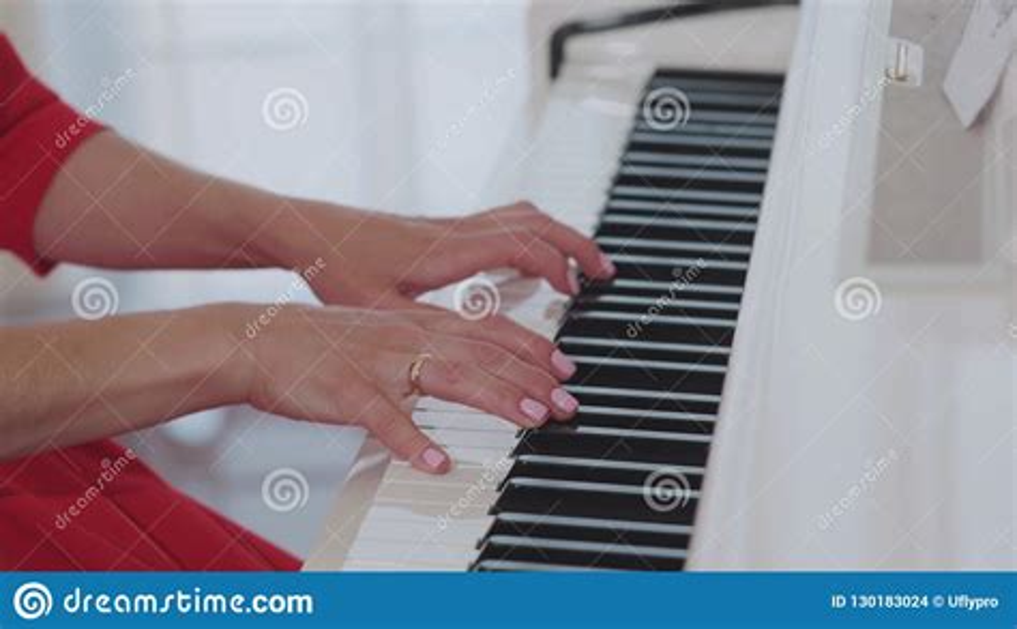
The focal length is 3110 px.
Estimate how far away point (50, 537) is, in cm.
147.0
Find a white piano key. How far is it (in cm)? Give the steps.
Pixel: (413, 552)
Edge pixels: (350, 550), (473, 557)
Apparent span = √((473 − 350)² + (557 − 550)²) = 123 px
True span ≈ 5.1 cm
Distance = focal length × true span / apparent span = 3110 × 5.1 / 123 = 129.0 cm
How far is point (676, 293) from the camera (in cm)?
151.9
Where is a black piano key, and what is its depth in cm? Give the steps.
Pixel: (582, 552)
Edge pixels: (481, 548), (683, 561)
Apparent span = √((683 − 481)² + (561 − 548)²) = 202 px
True span ≈ 8.3 cm
Distance = focal length × true span / apparent span = 3110 × 8.3 / 202 = 127.8 cm
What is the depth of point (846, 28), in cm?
150.7
